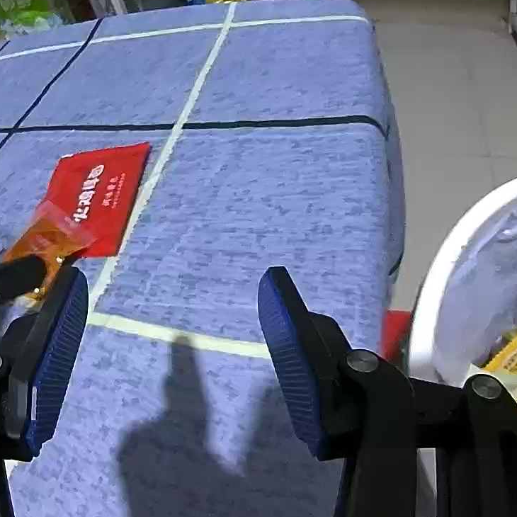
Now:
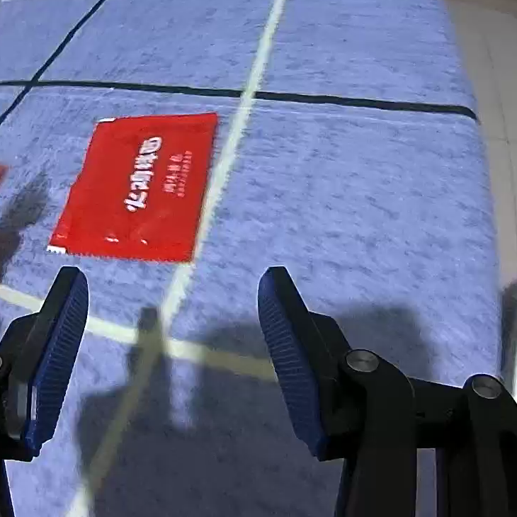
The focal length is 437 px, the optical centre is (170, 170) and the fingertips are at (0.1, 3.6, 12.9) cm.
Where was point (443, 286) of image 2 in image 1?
[321, 264]
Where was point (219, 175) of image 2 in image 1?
[146, 190]
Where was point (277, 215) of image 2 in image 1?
[186, 218]
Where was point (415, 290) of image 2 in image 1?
[295, 269]
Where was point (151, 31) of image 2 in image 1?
[109, 81]
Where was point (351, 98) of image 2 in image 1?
[262, 121]
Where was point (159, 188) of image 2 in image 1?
[98, 203]
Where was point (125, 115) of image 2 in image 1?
[81, 151]
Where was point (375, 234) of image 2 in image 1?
[265, 227]
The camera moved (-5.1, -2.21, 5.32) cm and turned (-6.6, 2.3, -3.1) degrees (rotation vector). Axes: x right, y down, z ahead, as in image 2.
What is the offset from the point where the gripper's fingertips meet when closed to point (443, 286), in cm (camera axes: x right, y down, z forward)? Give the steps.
Match in image 1: (321, 264)
Lens distortion: too large to triangulate
Depth ≈ 15.2 cm
Right of the camera ≈ 11.4 cm
Down from the camera ≈ 4.8 cm
Offset = (right, down, depth) − fingertips = (11.4, 4.8, 15.2) − (0.1, 3.6, 12.9) = (11.3, 1.2, 2.3) cm
Would the fingertips close on that exact spot? no
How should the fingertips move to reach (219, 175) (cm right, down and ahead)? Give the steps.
Match in image 1: (146, 190)
Lens distortion: small
With the camera's turn undone = (146, 190) rotated by (6.6, -2.3, 3.1) degrees = (129, 138)
Disparity in x = 129 − 219 = -90 px
Pixels from centre = 129 − 170 = -41 px
Depth = (focal length × move right − pixels from centre × move ahead) ÷ disparity = (437 × (-5.1) − (-41) × 5.32) ÷ (-90) = (-2228.7 − (-218.12)) ÷ (-90) = -2010.58 ÷ (-90) = 22.3 cm
Right of the camera = (x − centre x) × depth ÷ focal length = (219 − 170) × 22.3 ÷ 437 = 2.5 cm
Down from the camera = (y − centre y) × depth ÷ focal length = (175 − 170) × 22.3 ÷ 437 = 0.3 cm
Offset = (right, down, depth) − fingertips = (2.5, 0.3, 22.3) − (0.1, 3.6, 12.9) = (2.4, -3.3, 9.4) cm
Would the fingertips close on that exact spot? no
